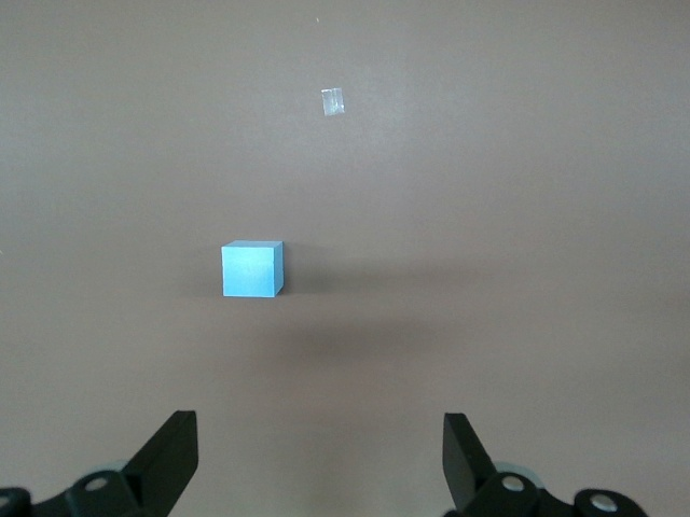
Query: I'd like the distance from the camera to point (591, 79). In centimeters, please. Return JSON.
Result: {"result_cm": 47.9}
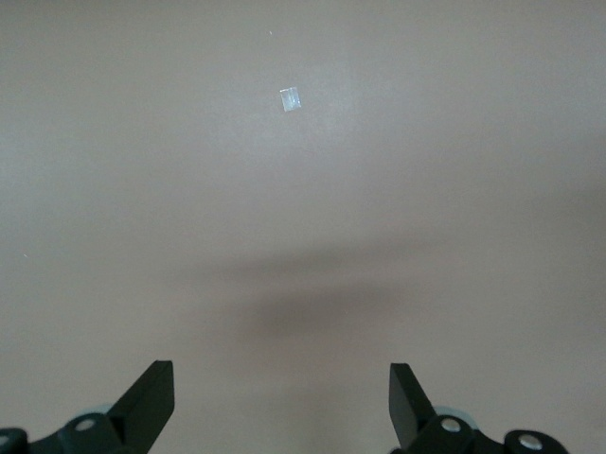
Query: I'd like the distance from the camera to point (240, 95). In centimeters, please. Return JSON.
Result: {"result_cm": 51.1}
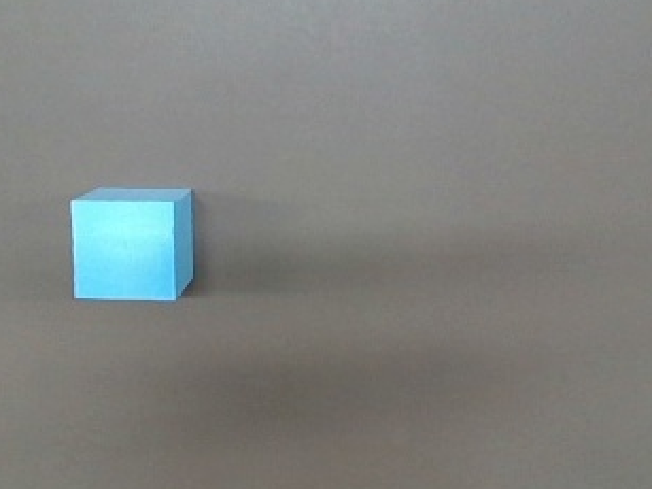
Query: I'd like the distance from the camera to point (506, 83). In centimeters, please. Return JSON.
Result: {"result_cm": 50.5}
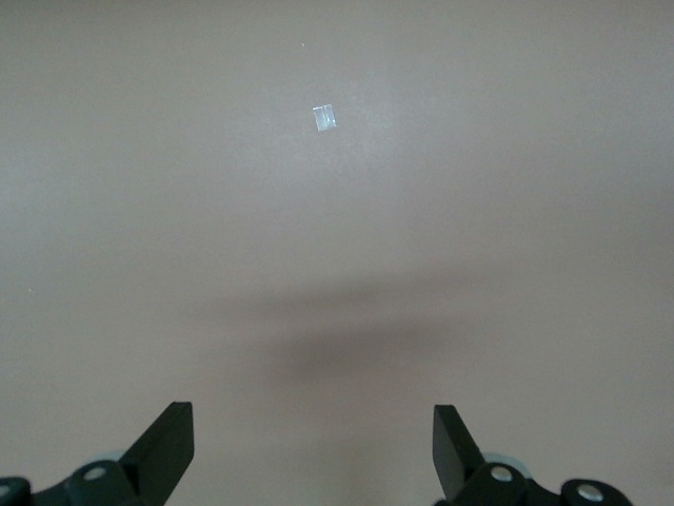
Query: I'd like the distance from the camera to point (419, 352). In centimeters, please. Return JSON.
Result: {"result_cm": 55.9}
